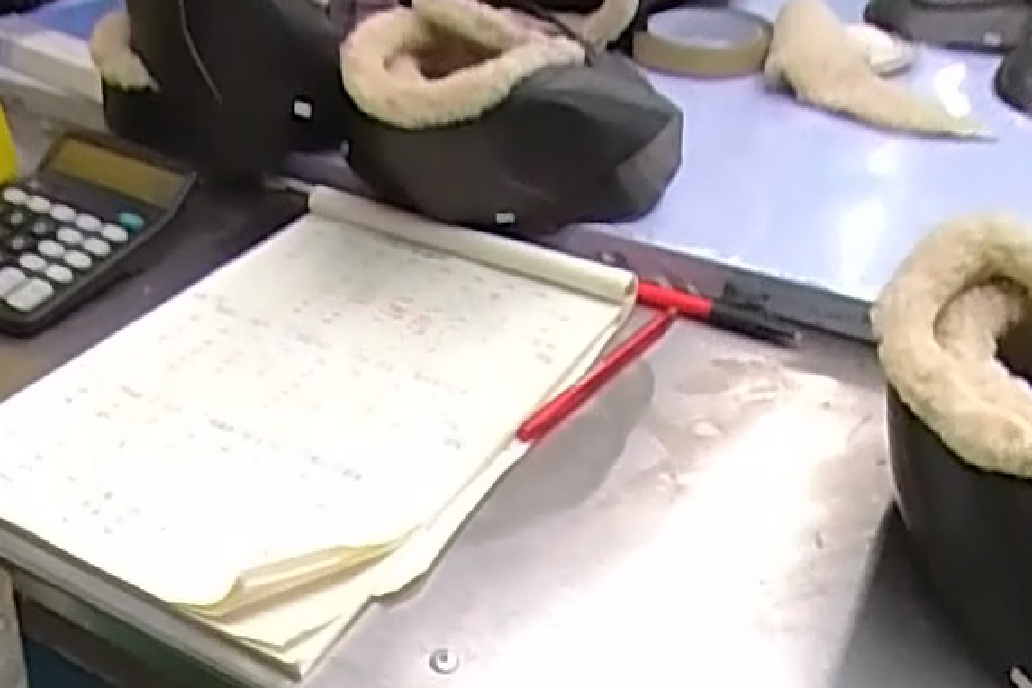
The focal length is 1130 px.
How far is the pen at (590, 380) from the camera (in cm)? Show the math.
Edge pixels: (518, 441), (676, 313)
True span across the line of sight ≈ 10.0 cm
Span in the image = √((676 − 518)² + (441 − 313)²) = 203 px
Distance = focal length × true span ÷ span in the image = 1130 × 10.0 ÷ 203 = 55.7 cm
